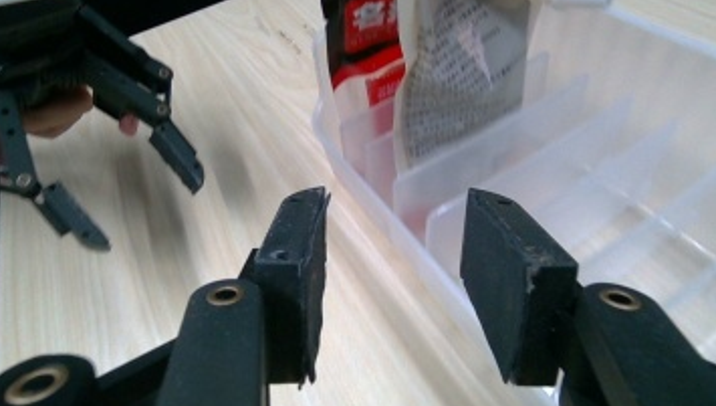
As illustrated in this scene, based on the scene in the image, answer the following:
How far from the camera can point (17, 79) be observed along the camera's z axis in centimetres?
20.8

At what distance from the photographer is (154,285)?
0.849 feet

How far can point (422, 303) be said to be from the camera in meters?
0.23

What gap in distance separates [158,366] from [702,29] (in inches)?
17.64

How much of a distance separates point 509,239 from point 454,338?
0.15m

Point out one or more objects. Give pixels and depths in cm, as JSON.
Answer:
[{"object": "red pouch", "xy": [364, 39], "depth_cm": 21.0}]

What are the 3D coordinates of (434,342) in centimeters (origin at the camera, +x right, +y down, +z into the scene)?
(3.7, 6.8, 21.6)

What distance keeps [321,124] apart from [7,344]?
217 millimetres

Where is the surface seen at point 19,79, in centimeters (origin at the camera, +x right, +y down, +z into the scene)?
(-16.5, -6.0, 20.8)

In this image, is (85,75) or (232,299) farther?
(85,75)

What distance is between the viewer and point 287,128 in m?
0.33

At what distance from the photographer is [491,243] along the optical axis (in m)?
0.08

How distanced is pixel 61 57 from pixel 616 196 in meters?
0.29

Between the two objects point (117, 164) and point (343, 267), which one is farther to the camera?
point (117, 164)

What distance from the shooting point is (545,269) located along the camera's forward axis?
0.07m

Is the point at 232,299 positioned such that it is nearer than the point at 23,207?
Yes

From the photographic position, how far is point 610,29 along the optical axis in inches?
8.50

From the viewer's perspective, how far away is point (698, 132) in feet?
0.67
